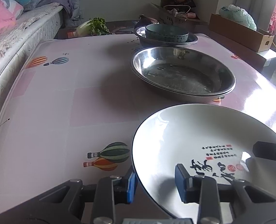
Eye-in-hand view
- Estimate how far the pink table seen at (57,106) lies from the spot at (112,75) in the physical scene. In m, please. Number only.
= 0.126
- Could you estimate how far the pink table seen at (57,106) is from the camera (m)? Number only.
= 0.277
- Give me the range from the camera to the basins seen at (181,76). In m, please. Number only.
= 0.358
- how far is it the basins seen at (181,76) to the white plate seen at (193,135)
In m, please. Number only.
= 0.189
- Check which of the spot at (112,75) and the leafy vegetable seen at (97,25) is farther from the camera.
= leafy vegetable seen at (97,25)
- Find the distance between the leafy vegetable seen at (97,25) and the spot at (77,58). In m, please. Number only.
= 0.281
